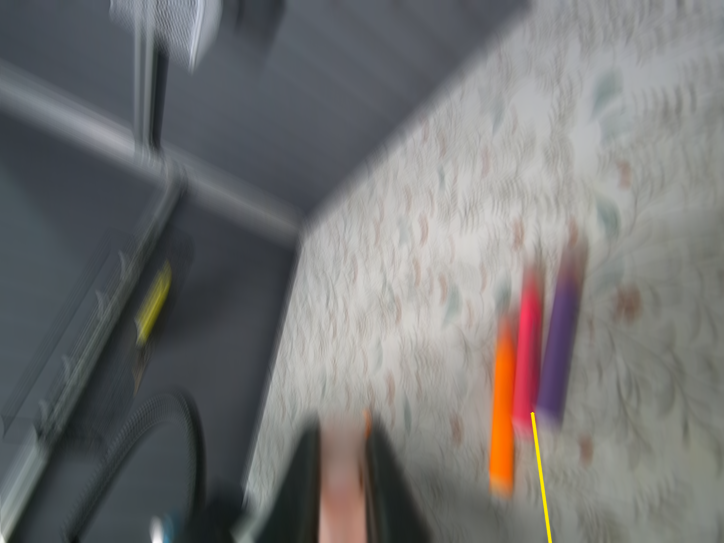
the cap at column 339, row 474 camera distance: 2.8 inches.
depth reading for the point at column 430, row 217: 16.7 inches.
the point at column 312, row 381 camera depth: 21.4 inches.
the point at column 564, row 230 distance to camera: 10.5 inches.
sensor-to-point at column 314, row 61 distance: 20.8 inches.
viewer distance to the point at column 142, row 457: 23.5 inches.
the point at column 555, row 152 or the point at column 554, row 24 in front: The point at column 555, row 152.
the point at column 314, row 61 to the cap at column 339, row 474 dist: 23.9 inches.
